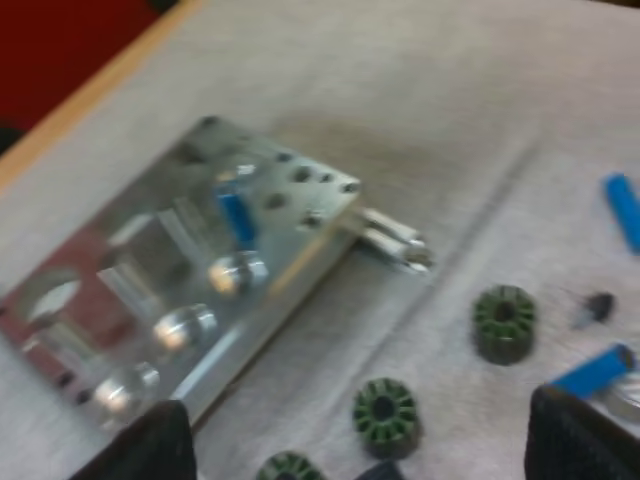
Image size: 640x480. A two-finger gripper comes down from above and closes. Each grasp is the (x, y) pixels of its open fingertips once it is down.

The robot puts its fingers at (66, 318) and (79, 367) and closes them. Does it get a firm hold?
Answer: Yes

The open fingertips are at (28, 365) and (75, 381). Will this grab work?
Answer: No

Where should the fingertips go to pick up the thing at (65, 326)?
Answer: [[42, 384], [94, 303]]

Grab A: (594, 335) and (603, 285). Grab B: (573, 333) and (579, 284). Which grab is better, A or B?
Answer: A

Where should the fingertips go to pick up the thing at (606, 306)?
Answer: [[570, 303], [629, 317]]

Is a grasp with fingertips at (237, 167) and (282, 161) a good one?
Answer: No

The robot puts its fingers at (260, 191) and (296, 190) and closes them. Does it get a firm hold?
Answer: No

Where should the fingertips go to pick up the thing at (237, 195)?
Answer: [[217, 222], [266, 215]]

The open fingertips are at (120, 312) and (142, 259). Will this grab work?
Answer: Yes

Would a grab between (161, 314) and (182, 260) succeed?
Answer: No

